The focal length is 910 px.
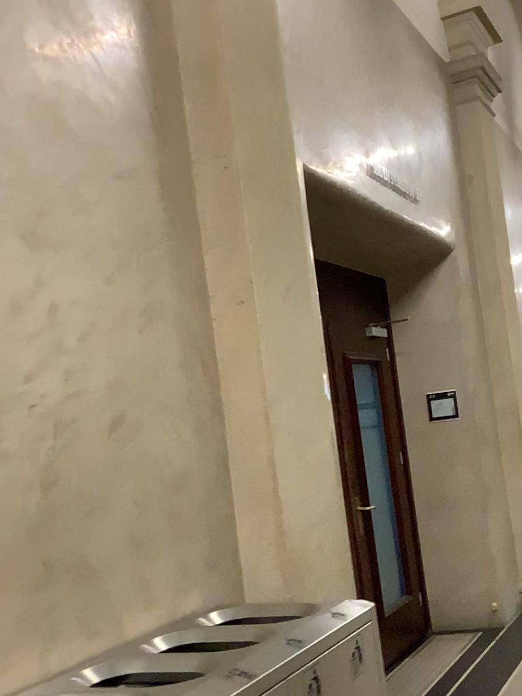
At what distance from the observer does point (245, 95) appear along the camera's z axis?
3272mm

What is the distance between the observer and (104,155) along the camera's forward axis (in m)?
2.79

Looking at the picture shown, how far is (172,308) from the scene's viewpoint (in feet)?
9.82

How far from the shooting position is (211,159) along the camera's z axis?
10.4ft

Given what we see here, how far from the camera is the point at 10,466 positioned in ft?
7.24

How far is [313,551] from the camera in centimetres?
316

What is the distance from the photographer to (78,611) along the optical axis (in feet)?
7.69

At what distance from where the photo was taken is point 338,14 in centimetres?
493

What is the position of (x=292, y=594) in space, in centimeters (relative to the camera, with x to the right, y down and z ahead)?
(11, 84, 306)

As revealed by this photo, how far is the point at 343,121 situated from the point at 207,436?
2386 mm

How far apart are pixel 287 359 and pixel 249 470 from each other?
45 cm

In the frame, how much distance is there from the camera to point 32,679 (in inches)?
84.1

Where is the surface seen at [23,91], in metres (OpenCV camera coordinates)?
(-0.64, -0.69, 2.49)

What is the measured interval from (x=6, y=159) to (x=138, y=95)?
77 centimetres

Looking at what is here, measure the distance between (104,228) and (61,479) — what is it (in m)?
0.79

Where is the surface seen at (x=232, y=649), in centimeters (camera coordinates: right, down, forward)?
(-7, 74, 220)

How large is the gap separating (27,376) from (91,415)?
0.87ft
